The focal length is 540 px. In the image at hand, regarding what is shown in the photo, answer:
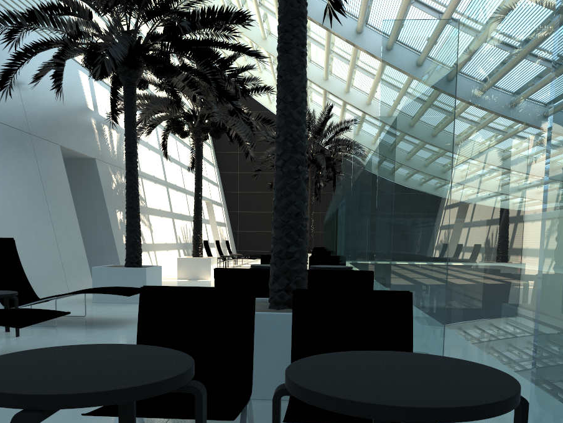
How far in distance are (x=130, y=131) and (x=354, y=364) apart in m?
9.45

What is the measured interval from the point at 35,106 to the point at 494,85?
35.6ft

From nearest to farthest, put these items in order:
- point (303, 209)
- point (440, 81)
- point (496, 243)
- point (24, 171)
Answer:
point (496, 243) < point (440, 81) < point (303, 209) < point (24, 171)

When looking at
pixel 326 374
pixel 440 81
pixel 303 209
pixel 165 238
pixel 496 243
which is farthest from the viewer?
pixel 165 238

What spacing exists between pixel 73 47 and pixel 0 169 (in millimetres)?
2471

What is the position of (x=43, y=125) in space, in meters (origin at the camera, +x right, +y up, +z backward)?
(-5.03, 1.77, -11.89)

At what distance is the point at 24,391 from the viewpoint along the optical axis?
4.35 feet

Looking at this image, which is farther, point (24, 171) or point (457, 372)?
point (24, 171)

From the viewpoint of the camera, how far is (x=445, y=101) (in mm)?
3847

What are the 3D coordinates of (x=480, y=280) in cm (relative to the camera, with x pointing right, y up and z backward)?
(111, -38, -301)

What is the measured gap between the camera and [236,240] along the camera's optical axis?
34984 millimetres

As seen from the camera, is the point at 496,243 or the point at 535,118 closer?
the point at 535,118

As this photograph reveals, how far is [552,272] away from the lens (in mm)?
990

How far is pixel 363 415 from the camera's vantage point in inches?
50.0

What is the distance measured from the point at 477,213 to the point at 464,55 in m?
1.13

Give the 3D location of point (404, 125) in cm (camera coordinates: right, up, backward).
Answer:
(84, 57, -386)

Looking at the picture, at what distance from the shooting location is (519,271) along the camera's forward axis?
2.45 metres

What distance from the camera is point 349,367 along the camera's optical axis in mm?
1647

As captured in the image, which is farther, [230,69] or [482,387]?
[230,69]

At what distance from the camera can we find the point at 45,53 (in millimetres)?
12982

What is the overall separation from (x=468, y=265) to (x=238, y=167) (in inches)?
1274

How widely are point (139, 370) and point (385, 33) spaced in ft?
10.1

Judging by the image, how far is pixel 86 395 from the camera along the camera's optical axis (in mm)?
1322
